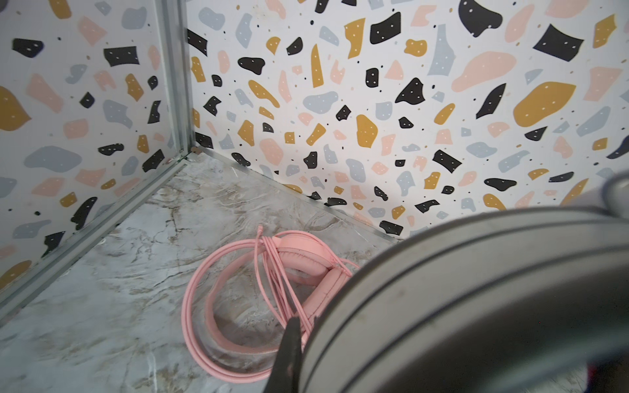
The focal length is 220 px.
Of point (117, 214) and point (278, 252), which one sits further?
point (117, 214)

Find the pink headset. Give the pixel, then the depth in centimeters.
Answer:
[306, 268], 30.9 centimeters

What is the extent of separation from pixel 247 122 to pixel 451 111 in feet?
1.248

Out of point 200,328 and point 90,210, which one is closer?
point 200,328

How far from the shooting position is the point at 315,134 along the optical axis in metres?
0.443

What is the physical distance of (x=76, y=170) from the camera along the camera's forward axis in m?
0.330

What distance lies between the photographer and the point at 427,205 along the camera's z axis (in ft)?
1.585

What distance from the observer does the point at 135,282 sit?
31.0 centimetres

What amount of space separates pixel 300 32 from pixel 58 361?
1.641 feet

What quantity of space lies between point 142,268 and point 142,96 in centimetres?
27.7

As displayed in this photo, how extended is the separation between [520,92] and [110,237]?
64.4 cm

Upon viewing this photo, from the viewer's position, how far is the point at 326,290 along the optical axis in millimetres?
286

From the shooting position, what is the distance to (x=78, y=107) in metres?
0.301

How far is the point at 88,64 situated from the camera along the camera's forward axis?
0.962 ft

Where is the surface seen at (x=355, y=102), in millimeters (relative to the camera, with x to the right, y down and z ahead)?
(79, -172, 387)

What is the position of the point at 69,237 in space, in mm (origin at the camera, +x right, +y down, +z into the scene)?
(-393, 46, 359)

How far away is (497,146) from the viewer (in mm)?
375
